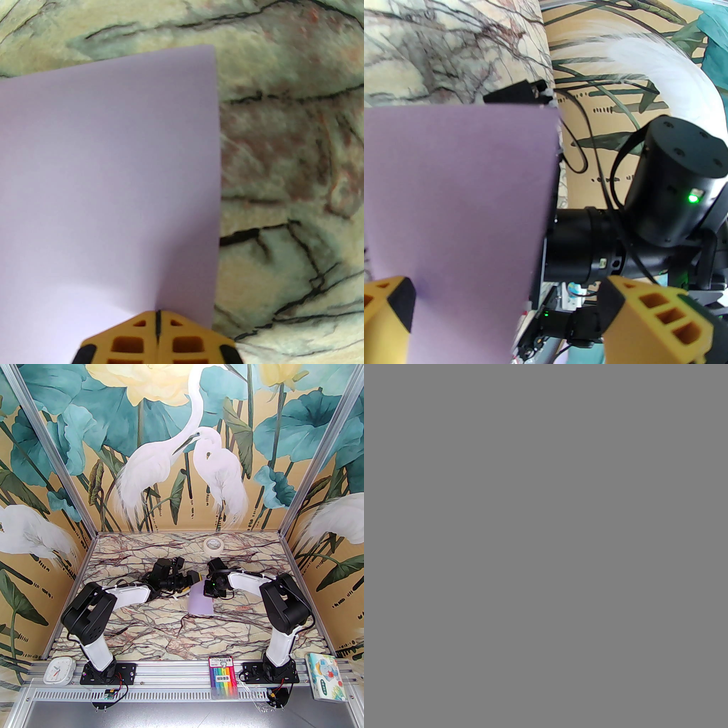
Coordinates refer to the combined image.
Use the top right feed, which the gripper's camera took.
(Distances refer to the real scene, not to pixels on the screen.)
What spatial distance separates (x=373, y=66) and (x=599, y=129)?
57.2cm

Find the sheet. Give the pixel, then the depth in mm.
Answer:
(457, 200), 87 mm

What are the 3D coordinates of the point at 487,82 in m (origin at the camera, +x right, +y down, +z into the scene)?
(-0.070, -0.125, 0.273)

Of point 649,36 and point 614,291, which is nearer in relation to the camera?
point 614,291

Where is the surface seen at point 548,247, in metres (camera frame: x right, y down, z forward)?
(0.002, 0.042, 0.149)

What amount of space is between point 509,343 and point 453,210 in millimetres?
73

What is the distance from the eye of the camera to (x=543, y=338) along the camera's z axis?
17.56 inches

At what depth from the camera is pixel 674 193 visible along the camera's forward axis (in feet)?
0.344

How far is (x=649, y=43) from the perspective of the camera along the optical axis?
0.510 m

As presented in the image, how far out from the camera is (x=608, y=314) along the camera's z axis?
8.5 cm

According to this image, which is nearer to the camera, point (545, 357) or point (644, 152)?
point (644, 152)

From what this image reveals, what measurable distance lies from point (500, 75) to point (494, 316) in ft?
0.979

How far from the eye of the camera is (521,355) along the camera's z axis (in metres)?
0.354

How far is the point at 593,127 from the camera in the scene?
62.7cm

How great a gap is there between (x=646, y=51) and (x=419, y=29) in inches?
22.68

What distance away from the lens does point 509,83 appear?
0.329 meters

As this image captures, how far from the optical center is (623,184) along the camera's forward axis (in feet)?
2.119

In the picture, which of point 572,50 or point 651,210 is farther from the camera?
point 572,50
